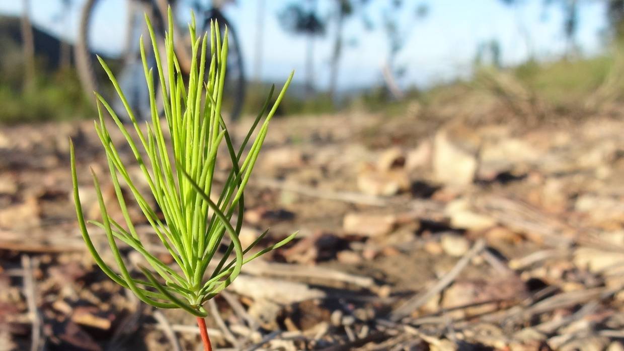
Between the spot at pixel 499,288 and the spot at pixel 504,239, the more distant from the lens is the spot at pixel 504,239.
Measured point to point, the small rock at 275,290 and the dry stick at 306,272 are 0.6 in apart.
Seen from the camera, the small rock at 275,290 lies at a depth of 5.8 in.
